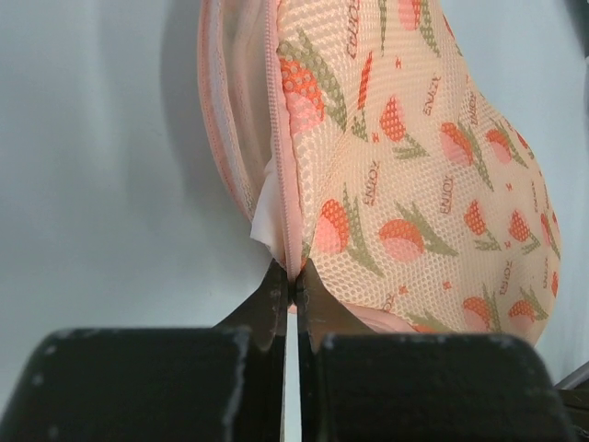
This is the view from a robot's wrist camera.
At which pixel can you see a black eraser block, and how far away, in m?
Can't see any black eraser block.
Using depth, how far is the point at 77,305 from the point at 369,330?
0.108 meters.
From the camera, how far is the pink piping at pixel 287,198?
0.119 meters.
